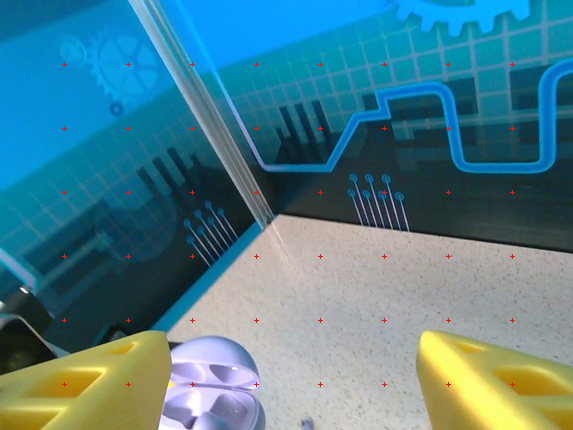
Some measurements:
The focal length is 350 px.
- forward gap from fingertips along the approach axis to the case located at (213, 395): 32 mm
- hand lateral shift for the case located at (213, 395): Left by 33 mm
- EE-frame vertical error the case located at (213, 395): Down by 62 mm
